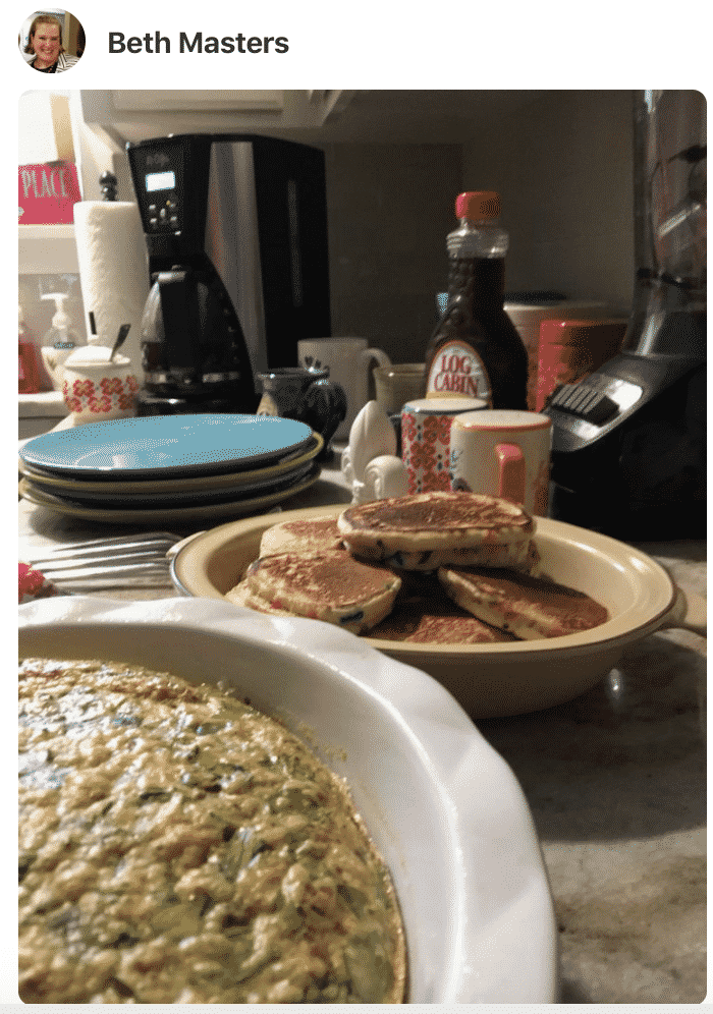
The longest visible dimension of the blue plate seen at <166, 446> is 25.0 cm.
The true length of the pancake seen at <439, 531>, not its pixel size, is 10.8 cm.
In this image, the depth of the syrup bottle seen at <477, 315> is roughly 94.5 cm.
